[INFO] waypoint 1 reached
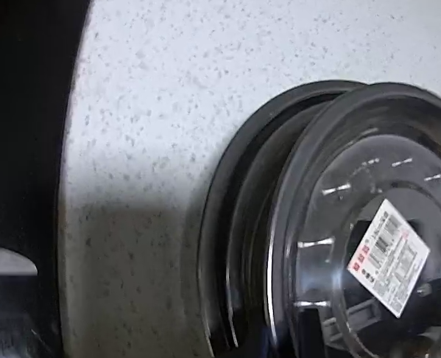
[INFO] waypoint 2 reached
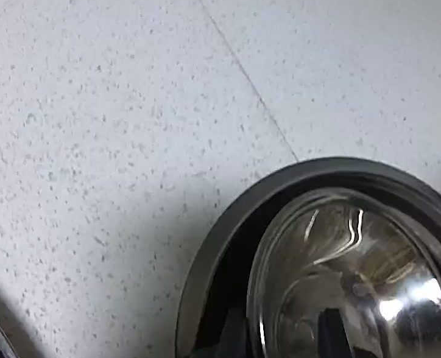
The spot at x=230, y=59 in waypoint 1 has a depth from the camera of 0.20 metres.
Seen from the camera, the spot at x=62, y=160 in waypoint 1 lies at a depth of 0.15 metres.
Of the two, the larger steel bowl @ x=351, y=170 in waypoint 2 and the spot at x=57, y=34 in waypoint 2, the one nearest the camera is the larger steel bowl @ x=351, y=170 in waypoint 2.
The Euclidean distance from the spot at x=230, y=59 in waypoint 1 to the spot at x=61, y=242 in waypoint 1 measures 0.13 metres.
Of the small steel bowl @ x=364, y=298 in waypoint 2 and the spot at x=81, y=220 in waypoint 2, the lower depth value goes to the small steel bowl @ x=364, y=298 in waypoint 2.
